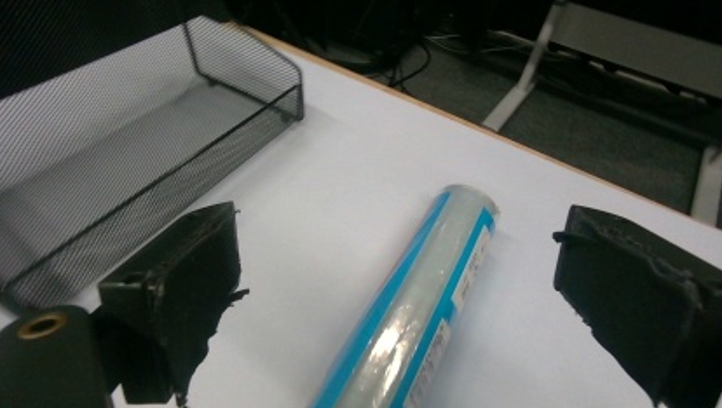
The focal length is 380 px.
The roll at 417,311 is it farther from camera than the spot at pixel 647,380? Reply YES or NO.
YES
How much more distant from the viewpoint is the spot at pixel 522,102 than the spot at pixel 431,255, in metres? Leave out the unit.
1.444
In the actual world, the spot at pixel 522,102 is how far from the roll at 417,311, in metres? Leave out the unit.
1.712
